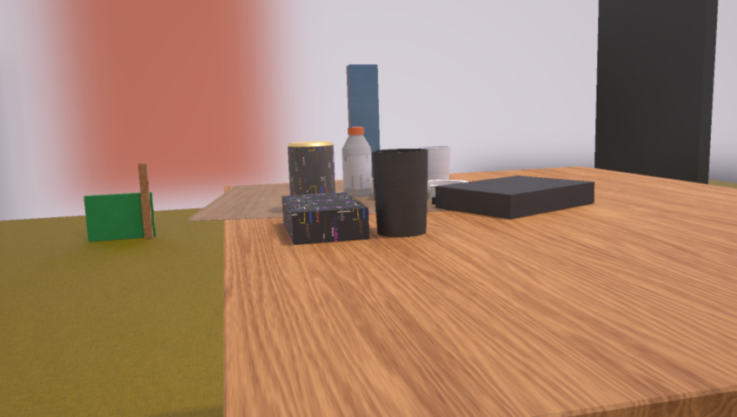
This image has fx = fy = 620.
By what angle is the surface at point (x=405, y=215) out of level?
around 87 deg

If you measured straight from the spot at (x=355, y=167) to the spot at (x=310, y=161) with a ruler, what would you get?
around 185 millimeters

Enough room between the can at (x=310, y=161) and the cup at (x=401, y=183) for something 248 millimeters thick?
nope

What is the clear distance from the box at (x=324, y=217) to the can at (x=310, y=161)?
around 69 millimeters

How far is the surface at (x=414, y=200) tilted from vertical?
around 2 deg

